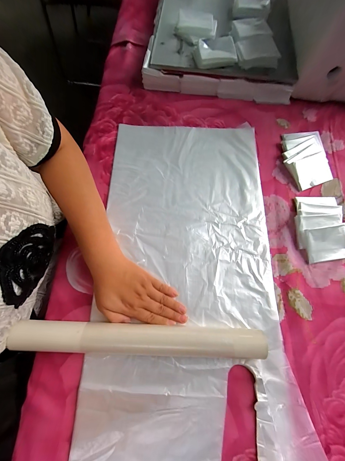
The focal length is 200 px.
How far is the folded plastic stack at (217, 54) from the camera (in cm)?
43.7
